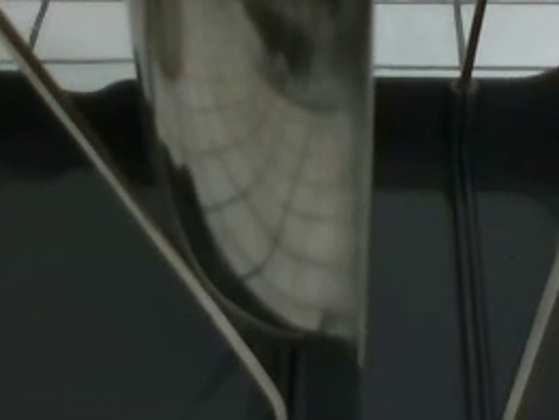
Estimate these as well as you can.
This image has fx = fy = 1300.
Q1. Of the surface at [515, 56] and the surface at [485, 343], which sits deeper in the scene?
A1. surface at [515, 56]

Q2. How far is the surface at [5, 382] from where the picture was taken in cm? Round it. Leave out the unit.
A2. 34

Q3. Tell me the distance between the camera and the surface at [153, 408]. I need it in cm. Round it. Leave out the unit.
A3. 33

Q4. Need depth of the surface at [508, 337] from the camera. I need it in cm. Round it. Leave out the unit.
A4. 35

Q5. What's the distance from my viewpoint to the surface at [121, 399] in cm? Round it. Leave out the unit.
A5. 34

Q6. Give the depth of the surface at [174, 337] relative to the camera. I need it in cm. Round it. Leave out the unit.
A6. 35

